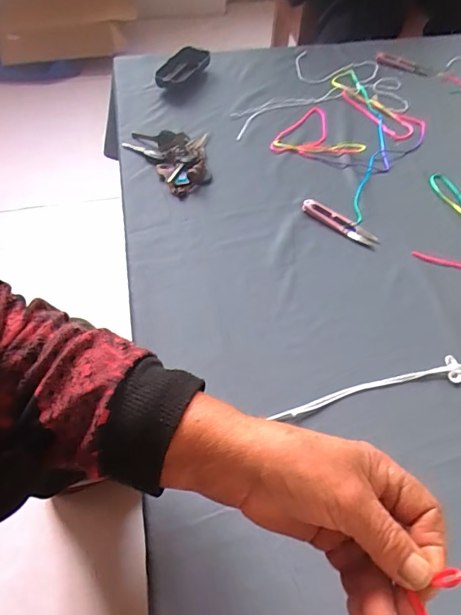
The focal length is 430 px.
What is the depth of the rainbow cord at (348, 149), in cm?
62.7
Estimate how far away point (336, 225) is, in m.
0.520
